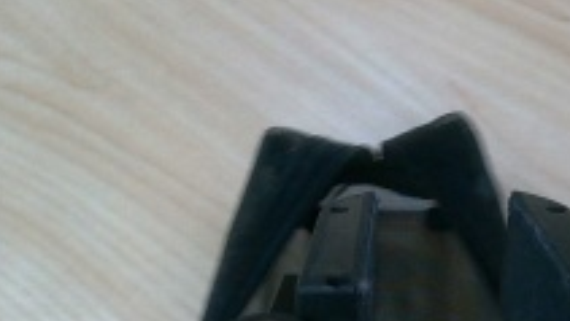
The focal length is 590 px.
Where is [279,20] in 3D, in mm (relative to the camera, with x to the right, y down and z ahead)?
(-1, -63, 276)

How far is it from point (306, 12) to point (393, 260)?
126 millimetres

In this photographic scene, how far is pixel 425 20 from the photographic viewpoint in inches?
10.27

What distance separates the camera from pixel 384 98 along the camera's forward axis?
0.24 m

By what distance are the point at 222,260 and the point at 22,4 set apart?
21.3 cm

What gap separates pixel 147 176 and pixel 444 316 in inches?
5.13

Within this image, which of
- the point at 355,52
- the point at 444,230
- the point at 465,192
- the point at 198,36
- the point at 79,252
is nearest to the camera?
the point at 465,192

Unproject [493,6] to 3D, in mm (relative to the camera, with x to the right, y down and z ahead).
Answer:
(93, -69, 257)

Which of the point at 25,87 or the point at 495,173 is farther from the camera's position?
the point at 25,87

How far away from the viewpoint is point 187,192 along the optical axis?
0.24 m

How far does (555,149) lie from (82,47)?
212 millimetres

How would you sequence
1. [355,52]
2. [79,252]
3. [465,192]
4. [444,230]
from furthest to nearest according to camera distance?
1. [355,52]
2. [79,252]
3. [444,230]
4. [465,192]

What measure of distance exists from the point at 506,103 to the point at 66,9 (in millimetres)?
209

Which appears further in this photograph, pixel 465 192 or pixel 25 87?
pixel 25 87

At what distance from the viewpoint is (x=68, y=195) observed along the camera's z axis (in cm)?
25.1

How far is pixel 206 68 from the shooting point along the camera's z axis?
27.0 cm

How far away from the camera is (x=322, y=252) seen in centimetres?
8.3

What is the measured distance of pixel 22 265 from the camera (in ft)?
0.79

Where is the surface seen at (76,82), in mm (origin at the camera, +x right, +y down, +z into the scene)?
(-89, -33, 280)

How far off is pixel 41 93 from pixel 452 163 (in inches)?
7.80

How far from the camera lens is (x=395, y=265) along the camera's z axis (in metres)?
0.21

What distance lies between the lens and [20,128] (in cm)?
27.3
